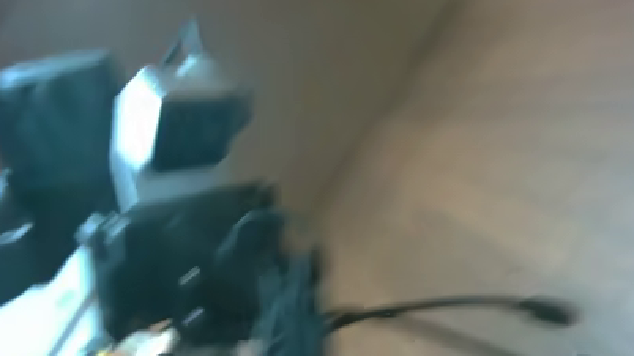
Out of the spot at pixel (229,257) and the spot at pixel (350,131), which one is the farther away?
the spot at pixel (350,131)

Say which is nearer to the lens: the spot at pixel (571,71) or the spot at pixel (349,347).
the spot at pixel (571,71)

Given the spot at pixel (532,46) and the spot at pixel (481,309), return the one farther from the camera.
the spot at pixel (532,46)

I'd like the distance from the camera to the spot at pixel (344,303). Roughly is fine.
671 millimetres

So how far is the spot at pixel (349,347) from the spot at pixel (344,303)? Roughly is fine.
79 millimetres

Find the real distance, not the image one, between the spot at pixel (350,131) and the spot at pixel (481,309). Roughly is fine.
597 millimetres

